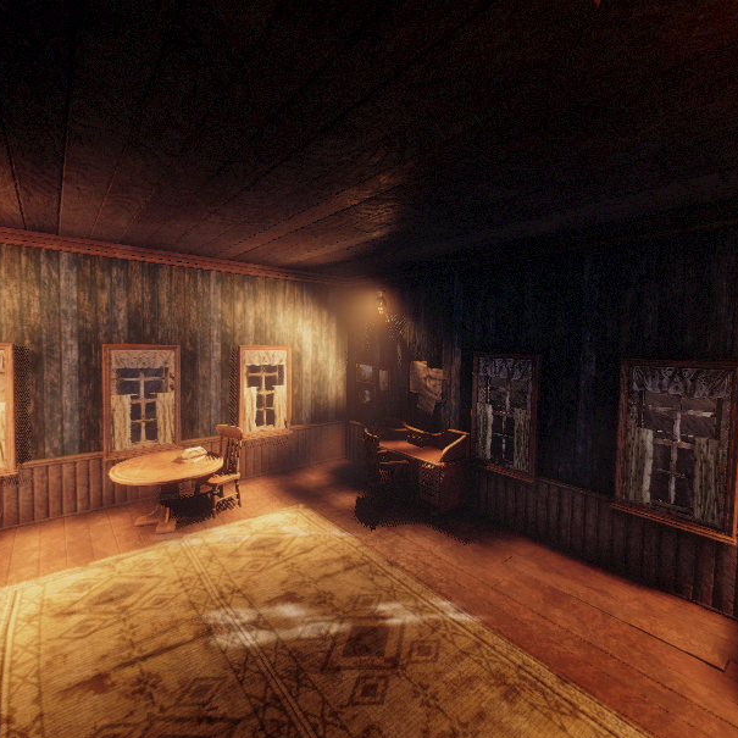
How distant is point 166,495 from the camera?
5.52 metres

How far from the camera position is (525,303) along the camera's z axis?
5310 millimetres

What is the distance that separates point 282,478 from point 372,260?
14.1 feet

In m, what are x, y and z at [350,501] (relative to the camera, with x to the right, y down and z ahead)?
(-0.29, 2.14, 6.36)

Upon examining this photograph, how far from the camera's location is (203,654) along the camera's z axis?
3213 mm

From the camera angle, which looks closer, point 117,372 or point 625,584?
point 625,584

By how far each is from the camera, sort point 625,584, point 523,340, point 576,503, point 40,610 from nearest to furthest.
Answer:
point 40,610 < point 625,584 < point 576,503 < point 523,340

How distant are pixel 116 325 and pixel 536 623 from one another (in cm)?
655

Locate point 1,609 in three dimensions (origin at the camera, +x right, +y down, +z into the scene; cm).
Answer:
(-341, 223, 374)

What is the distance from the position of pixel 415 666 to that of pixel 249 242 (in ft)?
17.0

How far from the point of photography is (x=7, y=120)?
250cm

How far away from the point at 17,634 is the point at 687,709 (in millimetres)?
5297

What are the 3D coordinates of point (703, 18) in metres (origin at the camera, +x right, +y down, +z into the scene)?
(1.38, -1.45, 1.56)

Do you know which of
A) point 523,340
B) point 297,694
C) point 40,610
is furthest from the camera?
point 523,340

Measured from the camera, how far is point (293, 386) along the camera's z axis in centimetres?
784

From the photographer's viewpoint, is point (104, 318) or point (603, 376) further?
point (104, 318)

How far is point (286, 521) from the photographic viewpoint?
553 centimetres

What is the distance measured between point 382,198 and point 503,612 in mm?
4147

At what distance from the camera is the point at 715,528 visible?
149 inches

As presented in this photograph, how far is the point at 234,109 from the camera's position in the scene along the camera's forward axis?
230 cm

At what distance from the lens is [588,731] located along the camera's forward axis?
8.56 ft

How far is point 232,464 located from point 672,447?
5.72 m

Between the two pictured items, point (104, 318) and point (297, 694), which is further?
point (104, 318)
